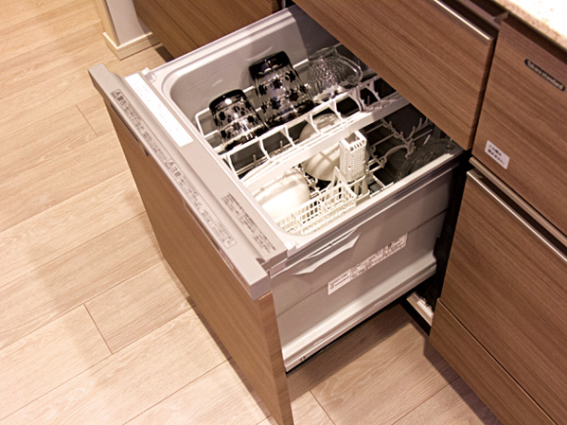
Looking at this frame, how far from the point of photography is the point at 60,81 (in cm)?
207

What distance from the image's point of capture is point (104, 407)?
4.57 feet

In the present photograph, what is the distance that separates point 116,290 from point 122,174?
37 cm

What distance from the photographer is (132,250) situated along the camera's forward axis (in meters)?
1.64

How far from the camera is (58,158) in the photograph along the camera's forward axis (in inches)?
72.8

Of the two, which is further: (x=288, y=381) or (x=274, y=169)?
(x=288, y=381)

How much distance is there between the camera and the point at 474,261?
99 centimetres

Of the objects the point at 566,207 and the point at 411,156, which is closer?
the point at 566,207

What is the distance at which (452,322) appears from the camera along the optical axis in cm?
116

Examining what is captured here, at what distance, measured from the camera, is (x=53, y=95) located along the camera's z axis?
6.67ft

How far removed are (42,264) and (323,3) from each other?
3.36ft

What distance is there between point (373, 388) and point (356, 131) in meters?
0.61

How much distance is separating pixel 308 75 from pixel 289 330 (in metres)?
0.48

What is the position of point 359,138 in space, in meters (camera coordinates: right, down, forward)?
(0.12, -0.12, 1.05)

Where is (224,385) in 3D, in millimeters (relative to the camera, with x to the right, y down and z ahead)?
(-129, 381, 1406)

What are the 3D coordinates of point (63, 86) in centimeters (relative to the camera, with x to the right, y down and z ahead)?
(-71, -40, 206)

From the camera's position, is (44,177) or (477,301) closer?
(477,301)

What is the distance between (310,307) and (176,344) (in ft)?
1.79

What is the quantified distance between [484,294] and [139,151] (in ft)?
1.93

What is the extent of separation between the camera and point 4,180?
1804 mm

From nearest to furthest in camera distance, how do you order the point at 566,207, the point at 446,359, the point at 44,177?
the point at 566,207, the point at 446,359, the point at 44,177

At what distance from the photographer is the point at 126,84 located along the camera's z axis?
0.99m

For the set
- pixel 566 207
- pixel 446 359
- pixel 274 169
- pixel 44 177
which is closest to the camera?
pixel 566 207
